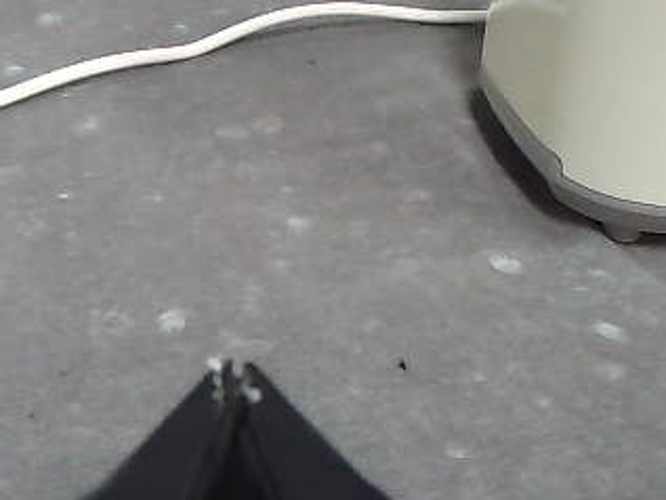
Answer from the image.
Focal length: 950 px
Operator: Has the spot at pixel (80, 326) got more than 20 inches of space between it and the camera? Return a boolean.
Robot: False
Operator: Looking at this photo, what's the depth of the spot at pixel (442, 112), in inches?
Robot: About 18.0 inches.
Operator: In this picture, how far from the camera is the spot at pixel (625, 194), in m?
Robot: About 0.353 meters.
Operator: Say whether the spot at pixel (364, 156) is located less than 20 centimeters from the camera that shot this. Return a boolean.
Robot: False
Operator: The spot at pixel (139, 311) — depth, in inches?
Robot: About 13.0 inches.
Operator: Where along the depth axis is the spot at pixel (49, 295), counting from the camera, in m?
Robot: About 0.335 meters.
